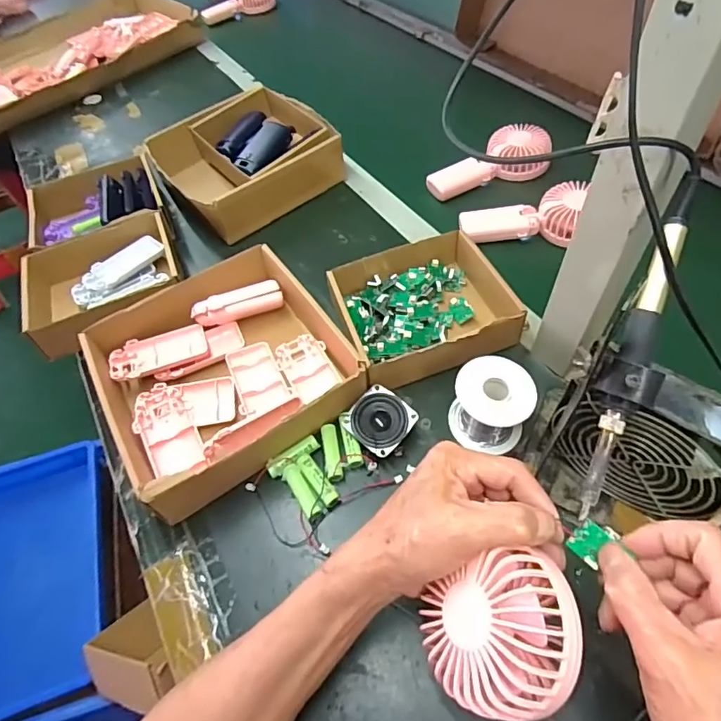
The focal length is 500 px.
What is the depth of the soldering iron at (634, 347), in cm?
28.9
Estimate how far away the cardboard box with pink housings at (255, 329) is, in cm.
49.5
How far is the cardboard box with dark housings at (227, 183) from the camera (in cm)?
71.7
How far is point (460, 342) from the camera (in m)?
0.505
